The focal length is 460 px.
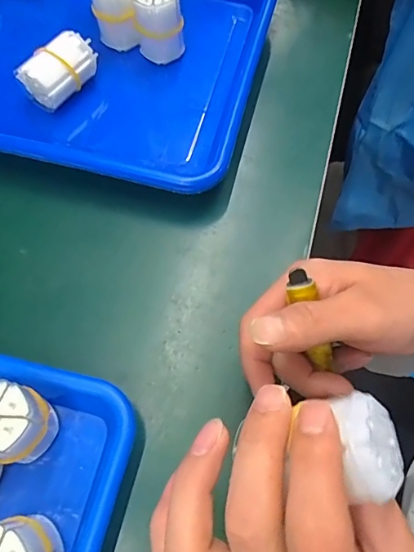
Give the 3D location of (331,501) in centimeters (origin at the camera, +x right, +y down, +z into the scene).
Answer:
(4.1, 7.4, 15.0)

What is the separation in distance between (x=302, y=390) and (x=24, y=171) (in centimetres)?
27.8

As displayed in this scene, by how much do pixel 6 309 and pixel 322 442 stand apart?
25.9 centimetres

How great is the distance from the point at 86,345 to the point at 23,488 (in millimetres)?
97

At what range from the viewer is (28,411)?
25.3cm

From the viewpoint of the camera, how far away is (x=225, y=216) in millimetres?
367

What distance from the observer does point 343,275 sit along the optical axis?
0.846ft

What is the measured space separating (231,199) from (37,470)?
0.236m

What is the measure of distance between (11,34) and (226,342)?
1.253 ft

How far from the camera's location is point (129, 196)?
0.373 metres

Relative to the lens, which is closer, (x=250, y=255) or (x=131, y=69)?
(x=250, y=255)

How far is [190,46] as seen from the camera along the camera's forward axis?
1.393ft

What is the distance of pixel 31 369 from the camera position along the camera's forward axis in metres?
0.295

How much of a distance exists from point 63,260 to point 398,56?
50.4 centimetres

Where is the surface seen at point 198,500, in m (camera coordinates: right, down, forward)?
(-0.003, 0.086, 0.178)

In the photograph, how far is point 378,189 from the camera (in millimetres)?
783

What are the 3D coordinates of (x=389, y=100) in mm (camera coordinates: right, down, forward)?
(254, -245, 641)

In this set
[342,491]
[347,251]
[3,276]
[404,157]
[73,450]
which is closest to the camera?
[342,491]

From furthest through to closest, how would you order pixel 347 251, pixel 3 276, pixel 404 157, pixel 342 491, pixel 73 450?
pixel 347 251 → pixel 404 157 → pixel 3 276 → pixel 73 450 → pixel 342 491

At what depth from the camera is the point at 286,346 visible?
9.21 inches

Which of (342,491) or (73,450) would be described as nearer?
(342,491)

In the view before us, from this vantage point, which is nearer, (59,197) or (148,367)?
(148,367)

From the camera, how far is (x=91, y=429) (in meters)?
0.302
